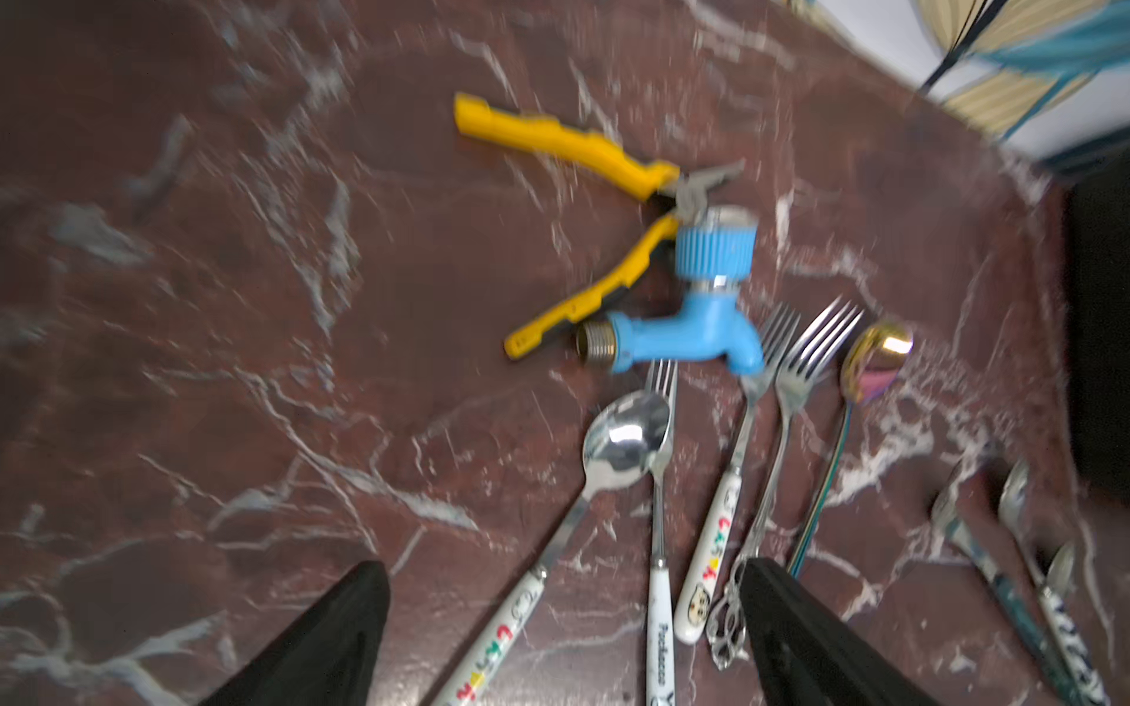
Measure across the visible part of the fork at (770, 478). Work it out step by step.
Real size: about 21.7 cm
Opposite edges: (710, 647), (835, 299)
Size in pixels = sqrt((835 - 710)^2 + (647 - 299)^2) = 370 px
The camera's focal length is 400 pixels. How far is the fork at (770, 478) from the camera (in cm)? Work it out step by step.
Depth = focal length * real size / size in pixels = 400 * 21.7 / 370 = 23.5 cm
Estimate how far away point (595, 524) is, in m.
0.202
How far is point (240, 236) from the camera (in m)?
0.170
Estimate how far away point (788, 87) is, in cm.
28.1
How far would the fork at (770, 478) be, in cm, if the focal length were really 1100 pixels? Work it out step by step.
Depth = focal length * real size / size in pixels = 1100 * 21.7 / 370 = 64.5 cm
